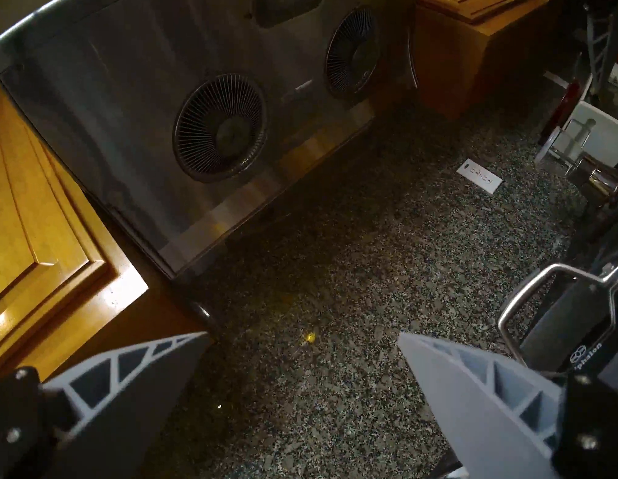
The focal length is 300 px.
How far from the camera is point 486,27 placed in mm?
687

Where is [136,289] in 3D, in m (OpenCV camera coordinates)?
(-0.209, 0.060, 0.341)

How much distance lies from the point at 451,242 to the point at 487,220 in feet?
0.41

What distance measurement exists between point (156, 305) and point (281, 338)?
0.28m

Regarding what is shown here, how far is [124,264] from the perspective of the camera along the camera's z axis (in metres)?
0.36

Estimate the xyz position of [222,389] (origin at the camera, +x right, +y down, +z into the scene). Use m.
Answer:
(-0.163, 0.282, 0.531)

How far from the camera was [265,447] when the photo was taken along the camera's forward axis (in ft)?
1.57

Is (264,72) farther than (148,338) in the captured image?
Yes

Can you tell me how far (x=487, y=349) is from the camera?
552mm

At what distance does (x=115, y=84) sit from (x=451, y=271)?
701mm

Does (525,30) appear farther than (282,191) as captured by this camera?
Yes

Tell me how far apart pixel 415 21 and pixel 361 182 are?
48.7 cm

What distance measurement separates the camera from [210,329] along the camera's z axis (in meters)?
0.59

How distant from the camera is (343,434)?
48.8cm

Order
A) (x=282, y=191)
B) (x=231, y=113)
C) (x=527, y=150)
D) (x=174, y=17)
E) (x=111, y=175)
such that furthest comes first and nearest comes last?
(x=527, y=150) → (x=282, y=191) → (x=231, y=113) → (x=111, y=175) → (x=174, y=17)

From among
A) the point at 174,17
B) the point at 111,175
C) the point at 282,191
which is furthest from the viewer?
the point at 282,191

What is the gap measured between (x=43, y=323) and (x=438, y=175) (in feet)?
2.84

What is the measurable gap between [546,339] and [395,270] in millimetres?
431

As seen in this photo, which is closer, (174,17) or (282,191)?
(174,17)

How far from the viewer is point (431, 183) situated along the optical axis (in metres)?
0.77

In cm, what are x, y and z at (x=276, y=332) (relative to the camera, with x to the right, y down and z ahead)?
(-6.4, 18.6, 58.6)

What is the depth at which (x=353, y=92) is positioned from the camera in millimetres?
767

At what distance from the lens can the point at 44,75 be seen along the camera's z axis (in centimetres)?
29.3
